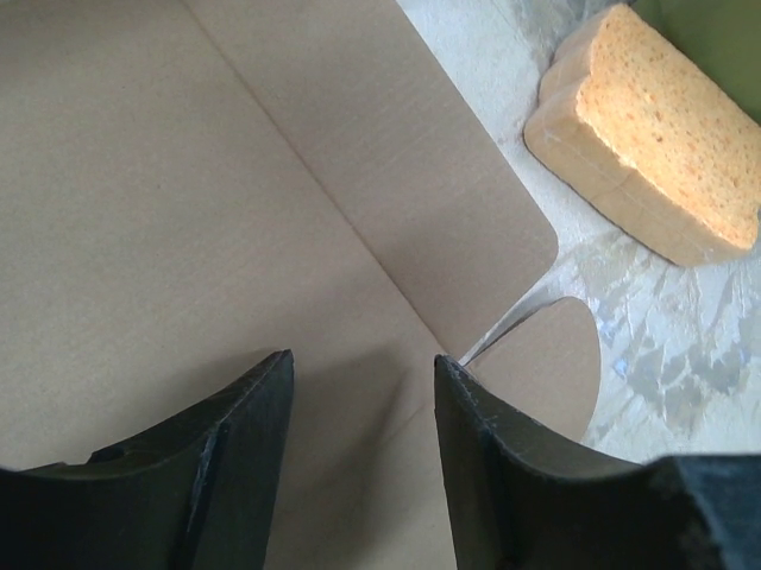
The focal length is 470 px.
Laying a cloth over one half of the frame, left or right, which half leaves the yellow sponge uncovered? Left.
If the yellow sponge were pushed a little toward the right edge of the frame, would it get farther from the centre? Yes.
